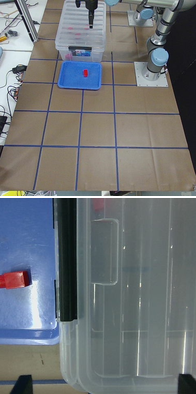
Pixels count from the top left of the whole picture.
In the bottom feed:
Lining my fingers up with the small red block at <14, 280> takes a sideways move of 0.154 m left.
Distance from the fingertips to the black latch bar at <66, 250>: 0.188 m.
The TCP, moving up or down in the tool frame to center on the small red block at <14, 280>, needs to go 0.047 m up.
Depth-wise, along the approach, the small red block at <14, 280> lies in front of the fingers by 0.305 m.
